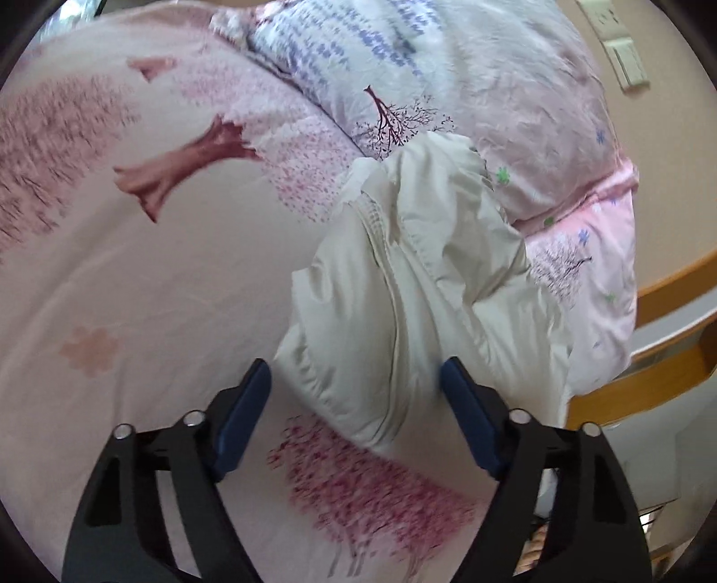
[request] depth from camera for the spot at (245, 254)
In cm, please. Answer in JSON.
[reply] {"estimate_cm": 13.3}
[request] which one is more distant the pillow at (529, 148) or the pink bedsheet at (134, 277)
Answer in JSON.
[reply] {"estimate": "pillow"}
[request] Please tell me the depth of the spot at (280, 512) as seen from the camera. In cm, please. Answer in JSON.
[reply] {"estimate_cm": 9.5}
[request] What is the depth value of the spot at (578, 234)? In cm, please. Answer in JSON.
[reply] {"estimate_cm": 32.9}
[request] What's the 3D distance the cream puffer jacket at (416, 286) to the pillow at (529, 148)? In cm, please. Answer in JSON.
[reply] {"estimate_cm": 27.8}
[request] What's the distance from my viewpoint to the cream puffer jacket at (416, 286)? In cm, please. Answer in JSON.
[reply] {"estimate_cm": 11.4}
